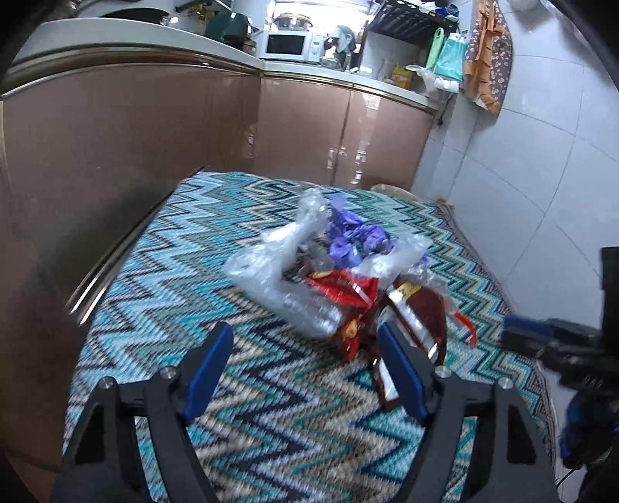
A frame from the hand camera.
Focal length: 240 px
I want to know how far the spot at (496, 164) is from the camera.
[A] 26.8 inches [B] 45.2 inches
[A]
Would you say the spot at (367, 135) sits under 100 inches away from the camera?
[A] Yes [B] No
[A]
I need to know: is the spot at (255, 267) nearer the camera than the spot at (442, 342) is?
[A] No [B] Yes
[A]
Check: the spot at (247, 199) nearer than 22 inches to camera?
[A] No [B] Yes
[B]
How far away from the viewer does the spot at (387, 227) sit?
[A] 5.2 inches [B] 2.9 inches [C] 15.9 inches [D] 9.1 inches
[C]
